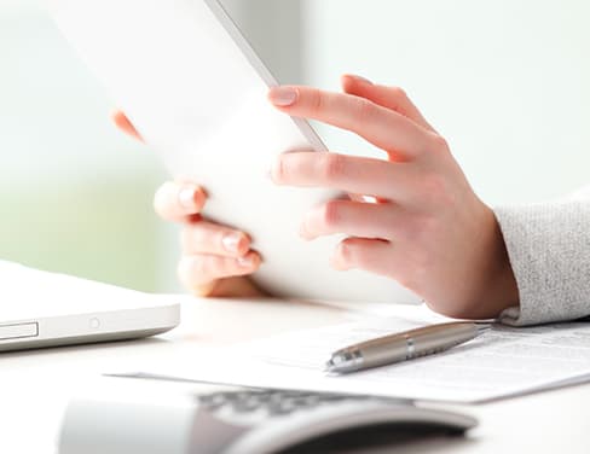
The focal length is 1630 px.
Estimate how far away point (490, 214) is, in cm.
122.0
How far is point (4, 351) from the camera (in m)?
1.11
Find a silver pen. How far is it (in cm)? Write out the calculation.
Location: (404, 345)
Endpoints: (327, 365), (491, 325)
Apparent span = sqrt((491 - 327)^2 + (365 - 325)^2) = 169 px
True span ≈ 10.5 cm
Distance = focal length * true span / apparent span = 1630 * 10.5 / 169 = 101.3 cm
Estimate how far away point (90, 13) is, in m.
1.18
